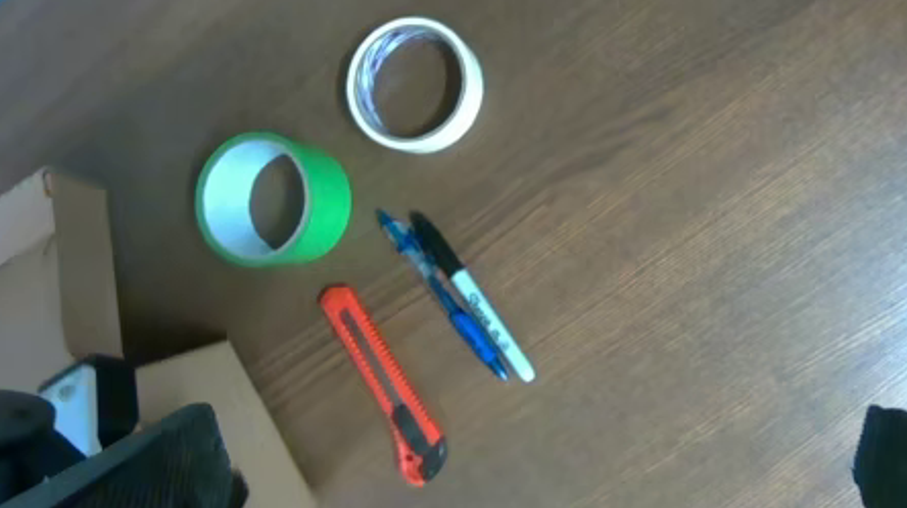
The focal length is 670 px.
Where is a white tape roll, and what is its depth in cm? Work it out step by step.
Position in the image: (411, 27)
Opposite edges: (348, 84), (483, 84)
Span in pixels = 483 - 348 = 135 px
Physical span: about 9.6 cm
Depth = focal length * physical span / span in pixels = 670 * 9.6 / 135 = 47.6 cm
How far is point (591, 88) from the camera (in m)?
0.454
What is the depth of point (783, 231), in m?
0.425
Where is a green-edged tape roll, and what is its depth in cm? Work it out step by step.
Position in the image: (233, 168)
Opposite edges: (197, 199), (350, 199)
Span in pixels = 350 - 197 = 153 px
Physical span: about 10.0 cm
Depth = focal length * physical span / span in pixels = 670 * 10.0 / 153 = 43.8 cm
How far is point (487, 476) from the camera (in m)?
0.448
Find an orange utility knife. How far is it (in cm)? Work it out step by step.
Position in the image: (419, 439)
Opposite edges: (341, 286), (432, 475)
Span in pixels = sqrt((432 - 341)^2 + (475 - 286)^2) = 210 px
Physical span: about 14.4 cm
Depth = focal length * physical span / span in pixels = 670 * 14.4 / 210 = 45.9 cm
